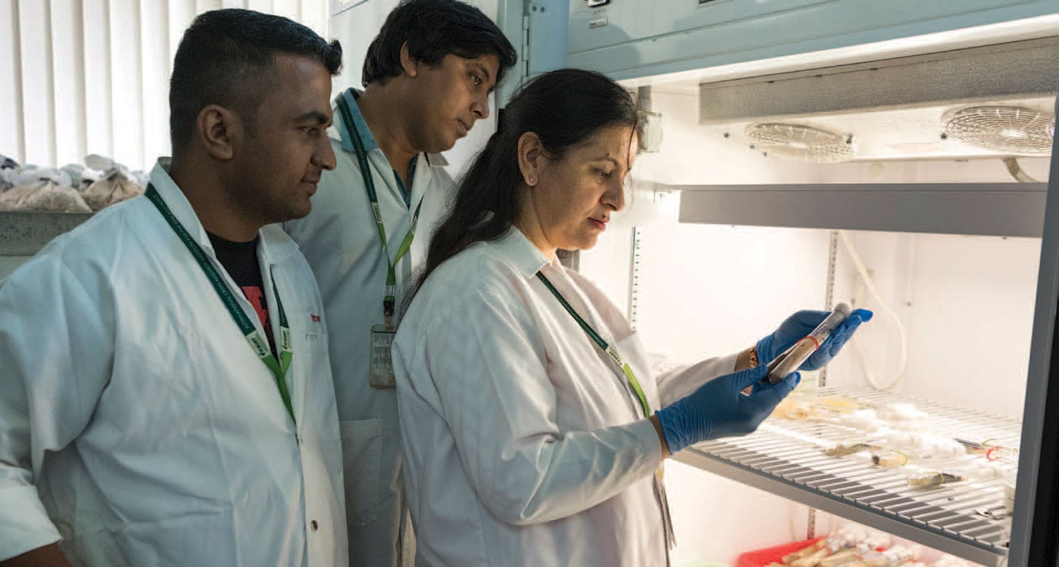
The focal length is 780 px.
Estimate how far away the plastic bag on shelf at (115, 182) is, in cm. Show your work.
Edge pixels: (80, 190), (142, 190)
Physical size ≈ 19.3 cm
Apparent size = 142 - 80 = 62 px
Depth = focal length * physical size / apparent size = 780 * 19.3 / 62 = 242.8 cm
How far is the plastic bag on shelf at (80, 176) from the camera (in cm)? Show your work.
Edge pixels: (61, 166), (92, 183)
Physical size ≈ 10.9 cm
Apparent size = sqrt((92 - 61)^2 + (183 - 166)^2) = 35 px
Depth = focal length * physical size / apparent size = 780 * 10.9 / 35 = 242.9 cm
